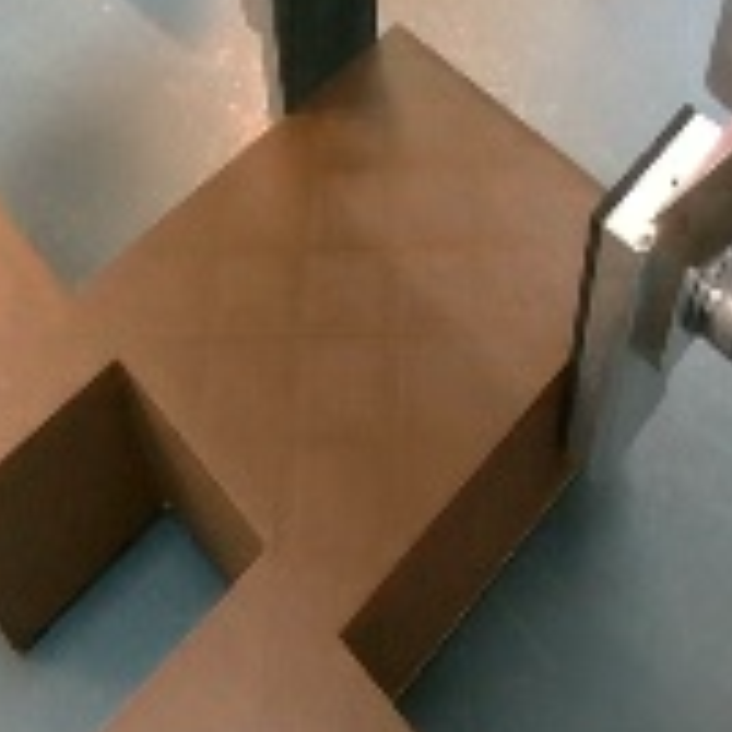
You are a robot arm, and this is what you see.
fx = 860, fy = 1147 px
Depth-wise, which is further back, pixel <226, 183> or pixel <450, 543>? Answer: pixel <226, 183>
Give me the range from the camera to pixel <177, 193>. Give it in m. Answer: 0.18
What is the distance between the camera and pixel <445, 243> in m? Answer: 0.14
